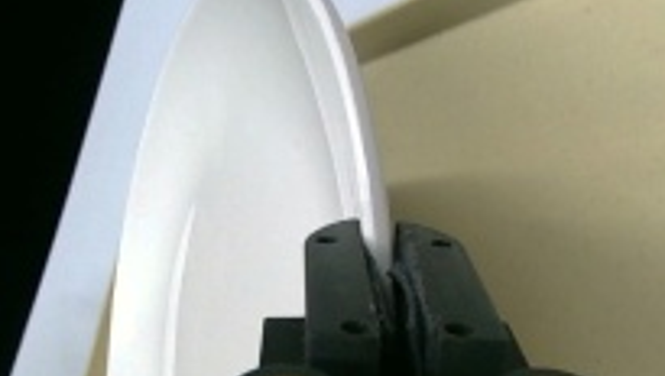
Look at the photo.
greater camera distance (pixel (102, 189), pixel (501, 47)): Pixel (102, 189).
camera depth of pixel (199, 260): 23 centimeters.
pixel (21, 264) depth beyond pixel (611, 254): 97 centimeters.
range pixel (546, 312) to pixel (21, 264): 112 centimeters.
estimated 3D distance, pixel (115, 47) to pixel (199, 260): 39 centimeters.
